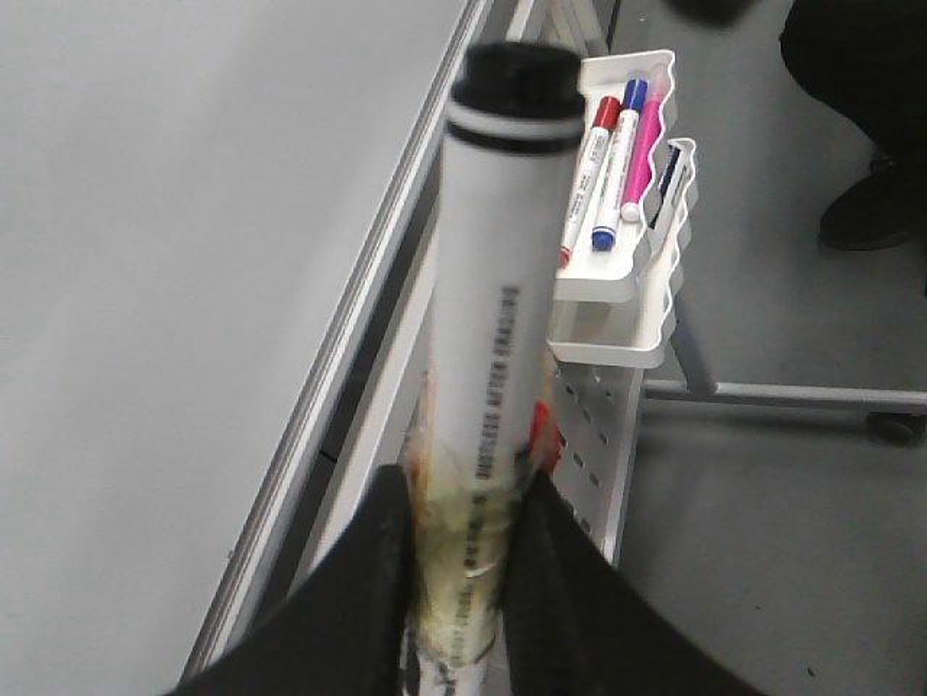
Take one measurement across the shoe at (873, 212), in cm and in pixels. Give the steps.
True size ~ 12.1 cm
Edge pixels: (873, 173), (873, 248)
Size in pixels = 248 - 173 = 75 px
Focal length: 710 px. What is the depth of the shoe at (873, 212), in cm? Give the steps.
Distance from the camera = focal length * true size / size in pixels = 710 * 12.1 / 75 = 114.5 cm
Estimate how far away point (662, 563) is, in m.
0.987
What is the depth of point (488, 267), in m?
0.076
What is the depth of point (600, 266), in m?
0.459
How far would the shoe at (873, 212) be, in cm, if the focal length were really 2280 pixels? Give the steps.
Distance from the camera = focal length * true size / size in pixels = 2280 * 12.1 / 75 = 367.8 cm
